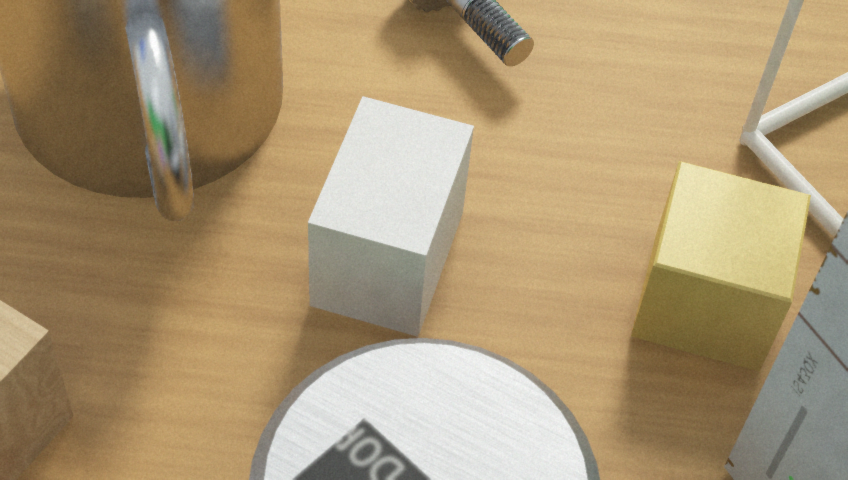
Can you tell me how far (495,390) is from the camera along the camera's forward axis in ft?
1.206

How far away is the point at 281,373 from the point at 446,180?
0.229ft

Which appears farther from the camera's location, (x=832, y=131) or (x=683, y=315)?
(x=832, y=131)

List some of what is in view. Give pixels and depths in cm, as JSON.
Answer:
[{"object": "bolt", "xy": [489, 26], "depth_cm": 46.2}, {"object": "block", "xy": [388, 215], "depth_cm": 39.0}]

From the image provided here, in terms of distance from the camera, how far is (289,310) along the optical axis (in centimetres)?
41.9

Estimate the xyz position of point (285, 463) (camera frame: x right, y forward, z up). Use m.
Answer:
(-0.033, 0.353, -0.053)

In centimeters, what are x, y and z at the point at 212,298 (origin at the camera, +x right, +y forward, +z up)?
(-6.0, 42.0, -1.7)

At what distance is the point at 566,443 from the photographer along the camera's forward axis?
36.0 centimetres

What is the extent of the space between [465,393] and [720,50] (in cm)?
17.8

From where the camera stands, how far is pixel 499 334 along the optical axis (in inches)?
16.46

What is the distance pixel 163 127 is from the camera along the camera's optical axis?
0.367 meters

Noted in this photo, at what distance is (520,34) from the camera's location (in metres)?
0.458

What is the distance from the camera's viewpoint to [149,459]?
15.36 inches

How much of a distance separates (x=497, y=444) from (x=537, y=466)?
0.036 ft

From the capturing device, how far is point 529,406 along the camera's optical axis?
36.5 centimetres

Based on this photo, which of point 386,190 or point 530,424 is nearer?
point 530,424

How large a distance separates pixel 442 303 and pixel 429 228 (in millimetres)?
41

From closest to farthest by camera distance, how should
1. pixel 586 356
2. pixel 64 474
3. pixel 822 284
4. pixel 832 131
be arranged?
pixel 822 284 → pixel 64 474 → pixel 586 356 → pixel 832 131
